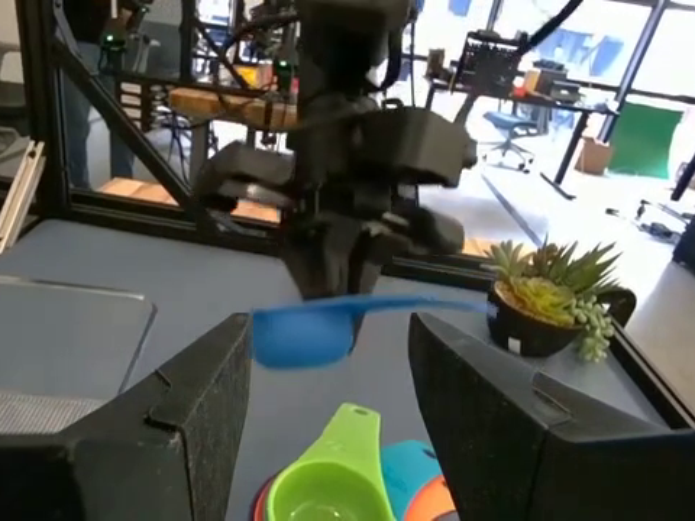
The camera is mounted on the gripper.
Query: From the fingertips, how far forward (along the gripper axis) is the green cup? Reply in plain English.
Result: The green cup: 0.105m.
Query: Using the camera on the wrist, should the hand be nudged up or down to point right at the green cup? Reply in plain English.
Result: That's a move down.
